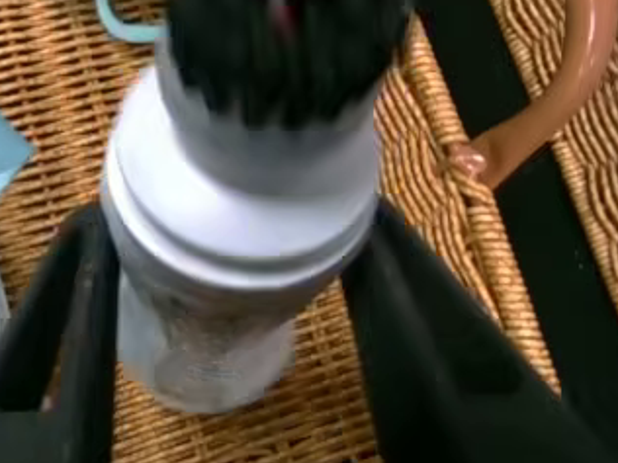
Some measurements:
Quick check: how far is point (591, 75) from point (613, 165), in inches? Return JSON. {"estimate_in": 4.8}
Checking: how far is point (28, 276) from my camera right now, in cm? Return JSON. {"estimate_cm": 21.4}
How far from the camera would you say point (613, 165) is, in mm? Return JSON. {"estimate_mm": 291}
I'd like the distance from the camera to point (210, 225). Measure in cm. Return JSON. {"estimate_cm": 8.5}
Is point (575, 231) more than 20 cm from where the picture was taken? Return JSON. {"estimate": true}
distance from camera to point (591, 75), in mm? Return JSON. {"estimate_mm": 180}
